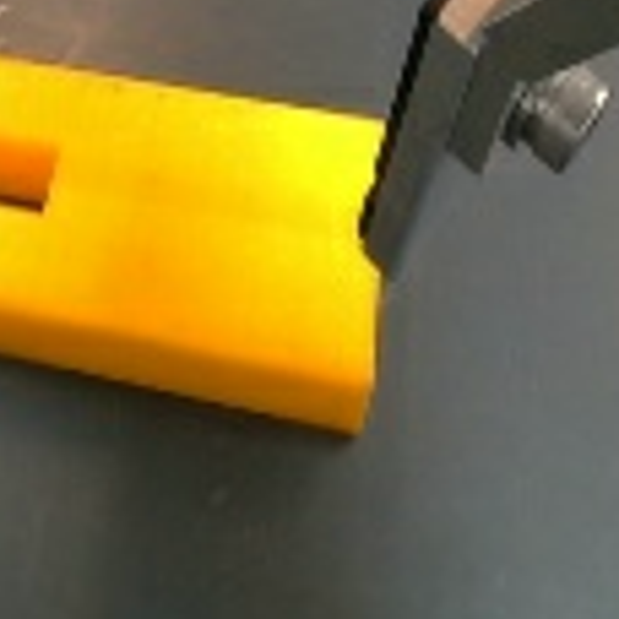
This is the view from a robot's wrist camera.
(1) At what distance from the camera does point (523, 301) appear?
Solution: 21.4 centimeters
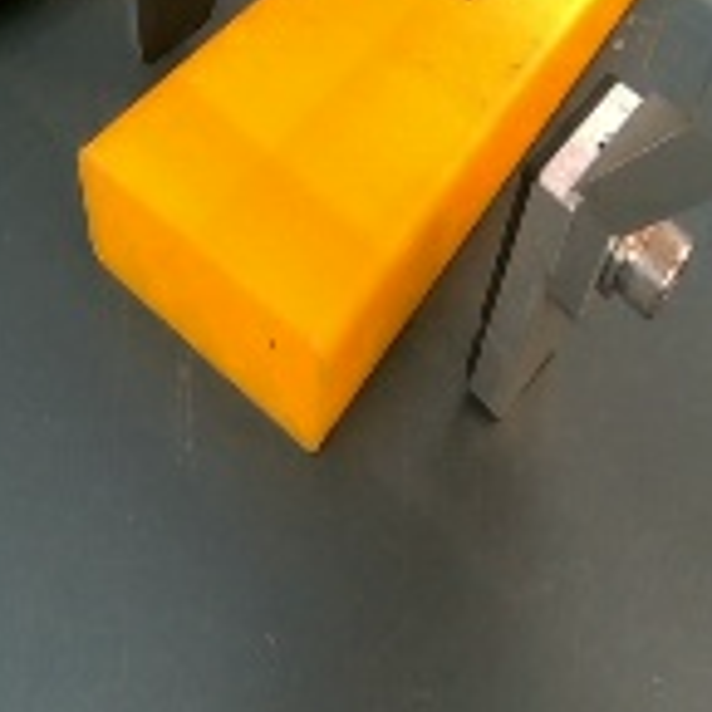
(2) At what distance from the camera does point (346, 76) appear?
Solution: 14.1 centimeters
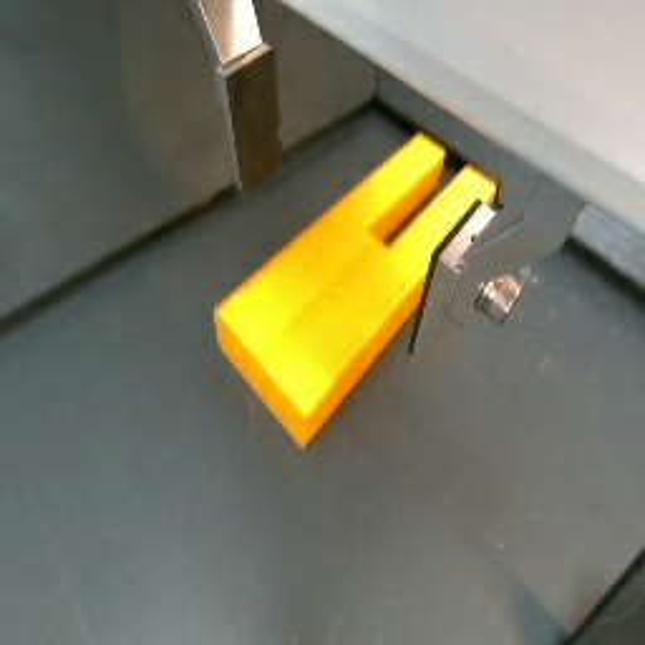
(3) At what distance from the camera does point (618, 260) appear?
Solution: 20.0 centimeters
